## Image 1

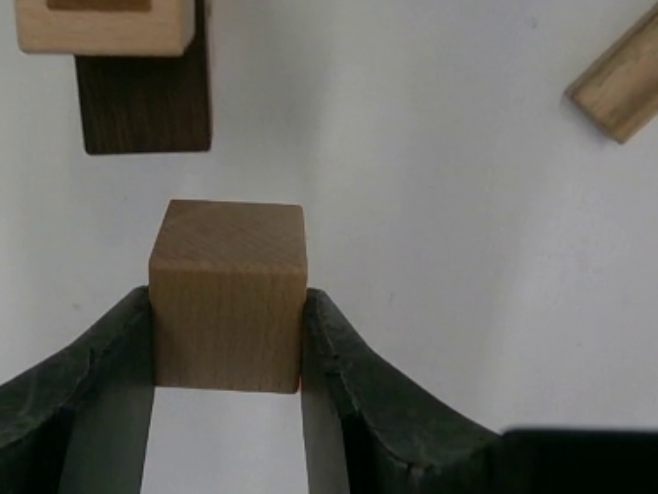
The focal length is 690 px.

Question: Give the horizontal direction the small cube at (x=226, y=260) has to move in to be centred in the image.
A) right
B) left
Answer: A

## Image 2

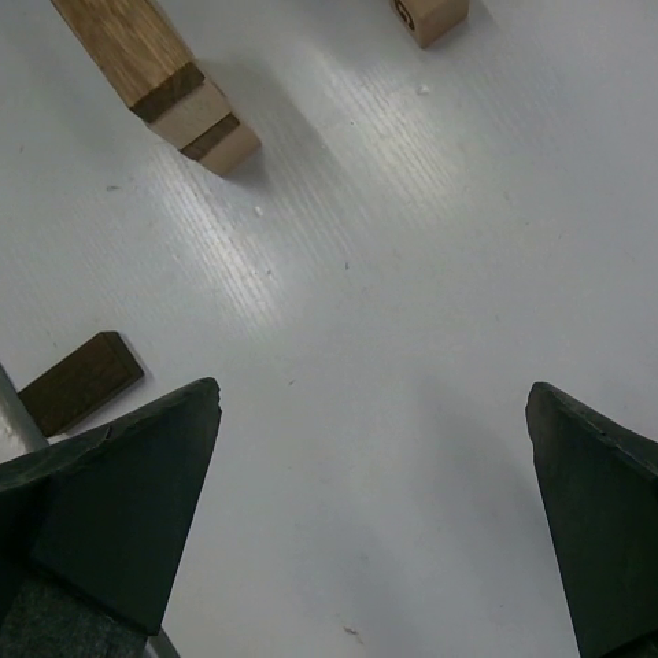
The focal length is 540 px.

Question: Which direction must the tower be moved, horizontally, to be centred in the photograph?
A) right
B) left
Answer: A

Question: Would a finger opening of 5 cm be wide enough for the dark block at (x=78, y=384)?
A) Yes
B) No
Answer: A

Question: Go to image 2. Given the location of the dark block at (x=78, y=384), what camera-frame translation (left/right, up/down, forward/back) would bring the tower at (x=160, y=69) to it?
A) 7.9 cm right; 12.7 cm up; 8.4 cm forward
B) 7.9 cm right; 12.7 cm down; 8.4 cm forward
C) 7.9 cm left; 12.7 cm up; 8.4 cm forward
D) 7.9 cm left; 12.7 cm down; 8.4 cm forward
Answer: D

